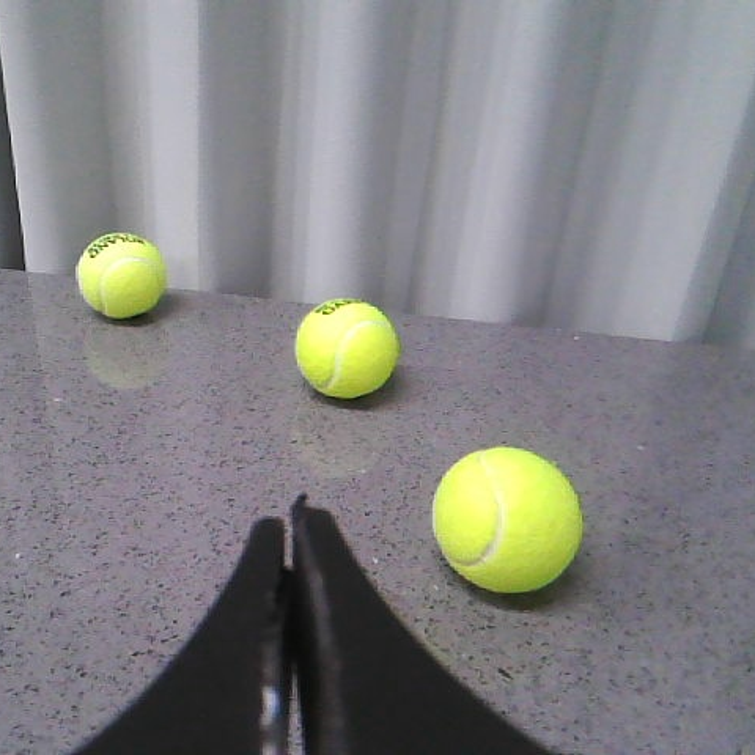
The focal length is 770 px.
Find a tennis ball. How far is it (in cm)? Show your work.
Pixel: (507, 515)
Edges: (433, 519), (581, 519)
Apparent size = 581 - 433 = 148 px
Physical size ≈ 6.6 cm
Distance from the camera = focal length · physical size / apparent size = 770 · 6.6 / 148 = 34.3 cm
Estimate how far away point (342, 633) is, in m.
0.081
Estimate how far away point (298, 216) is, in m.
0.664
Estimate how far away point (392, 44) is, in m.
0.579
